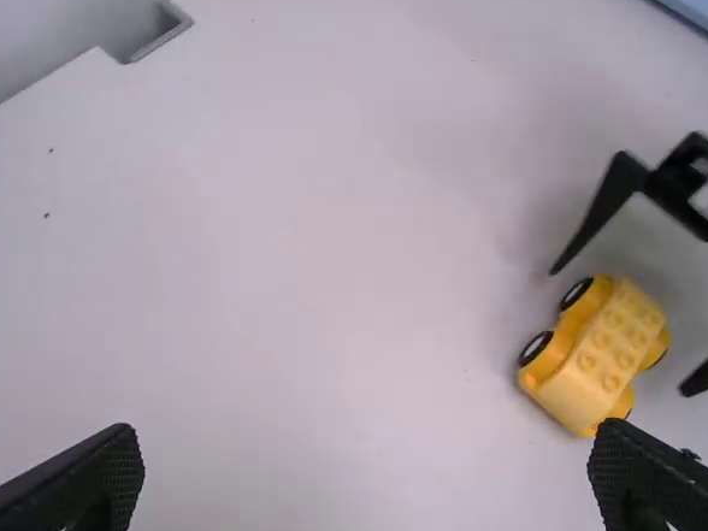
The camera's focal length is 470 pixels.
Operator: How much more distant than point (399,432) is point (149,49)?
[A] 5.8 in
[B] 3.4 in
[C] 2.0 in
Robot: [B]
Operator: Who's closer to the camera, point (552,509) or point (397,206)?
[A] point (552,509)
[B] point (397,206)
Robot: [A]
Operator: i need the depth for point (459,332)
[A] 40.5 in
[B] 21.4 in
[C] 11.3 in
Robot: [C]
